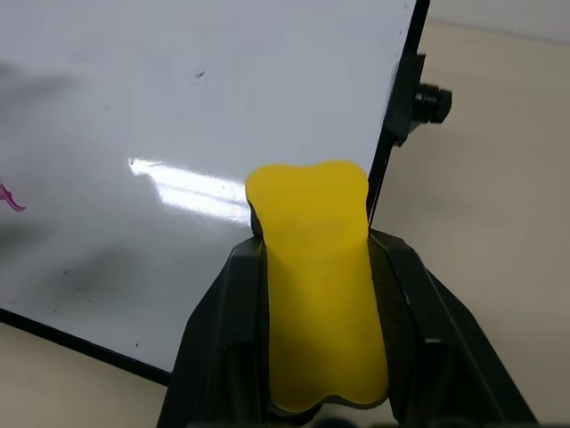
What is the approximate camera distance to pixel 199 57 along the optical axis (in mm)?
130

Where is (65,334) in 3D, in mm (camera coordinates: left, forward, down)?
(63, 101, 35)

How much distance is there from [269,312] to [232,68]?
9.0cm

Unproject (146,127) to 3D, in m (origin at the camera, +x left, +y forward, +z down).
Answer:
(0.047, 0.123, -0.030)

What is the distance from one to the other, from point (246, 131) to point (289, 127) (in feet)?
0.049

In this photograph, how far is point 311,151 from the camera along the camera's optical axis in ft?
0.380

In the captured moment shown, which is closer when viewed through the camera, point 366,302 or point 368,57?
point 366,302

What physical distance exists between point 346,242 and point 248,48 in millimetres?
84

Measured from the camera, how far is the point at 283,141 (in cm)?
11.8

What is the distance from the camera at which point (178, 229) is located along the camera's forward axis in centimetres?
11.0

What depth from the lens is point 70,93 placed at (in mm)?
129

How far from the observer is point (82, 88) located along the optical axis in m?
0.129

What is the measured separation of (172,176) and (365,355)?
0.262 feet

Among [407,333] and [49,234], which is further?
[49,234]

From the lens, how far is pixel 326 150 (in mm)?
116

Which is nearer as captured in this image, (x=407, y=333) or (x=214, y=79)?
(x=407, y=333)

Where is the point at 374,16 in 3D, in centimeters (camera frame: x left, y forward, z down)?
(-3.5, 12.9, -7.3)

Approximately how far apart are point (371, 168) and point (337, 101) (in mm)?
27

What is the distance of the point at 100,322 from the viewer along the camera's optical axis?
10.0cm

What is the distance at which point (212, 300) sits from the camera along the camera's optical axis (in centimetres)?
6.9

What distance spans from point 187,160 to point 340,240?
0.193ft
